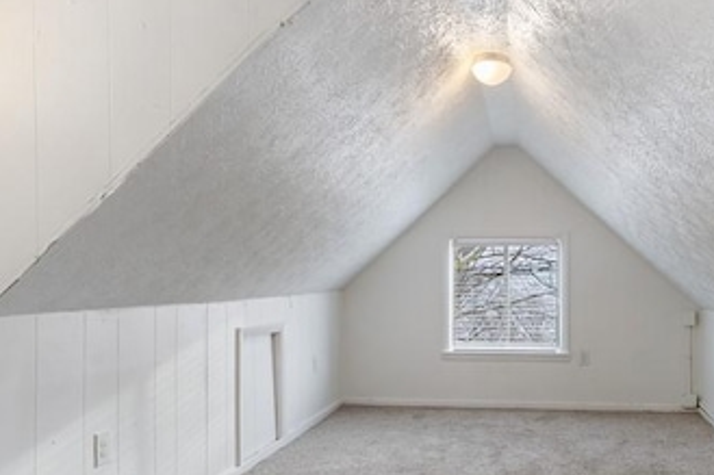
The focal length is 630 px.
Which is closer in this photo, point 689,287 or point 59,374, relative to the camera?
point 59,374

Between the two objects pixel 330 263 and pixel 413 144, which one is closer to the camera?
pixel 413 144

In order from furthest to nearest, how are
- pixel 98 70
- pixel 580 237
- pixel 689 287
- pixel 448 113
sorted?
pixel 580 237 → pixel 689 287 → pixel 448 113 → pixel 98 70

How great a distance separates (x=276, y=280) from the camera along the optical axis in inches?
153

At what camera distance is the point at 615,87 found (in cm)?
215

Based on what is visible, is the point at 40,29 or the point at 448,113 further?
the point at 448,113

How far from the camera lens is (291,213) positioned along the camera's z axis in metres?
3.11

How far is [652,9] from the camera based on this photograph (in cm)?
150

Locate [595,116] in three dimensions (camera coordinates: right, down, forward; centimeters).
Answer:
(104, -53, 262)

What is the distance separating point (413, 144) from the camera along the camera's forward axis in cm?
352

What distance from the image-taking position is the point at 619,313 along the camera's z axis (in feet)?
15.6

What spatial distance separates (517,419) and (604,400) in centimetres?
83

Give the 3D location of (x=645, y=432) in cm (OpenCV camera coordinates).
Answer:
(197, 134, 393)

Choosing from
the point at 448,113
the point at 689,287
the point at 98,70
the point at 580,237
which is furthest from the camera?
the point at 580,237

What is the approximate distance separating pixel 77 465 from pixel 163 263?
767mm

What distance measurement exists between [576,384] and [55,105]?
4128 mm

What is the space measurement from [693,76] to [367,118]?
1.45m

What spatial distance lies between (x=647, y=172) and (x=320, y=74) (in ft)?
4.86

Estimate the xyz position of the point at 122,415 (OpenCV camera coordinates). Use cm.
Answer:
(-89, 71, 265)

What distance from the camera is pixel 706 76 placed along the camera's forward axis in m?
1.56

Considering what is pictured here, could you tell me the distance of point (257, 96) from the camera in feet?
6.70

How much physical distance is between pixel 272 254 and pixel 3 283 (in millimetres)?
1499

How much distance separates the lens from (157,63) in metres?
1.90
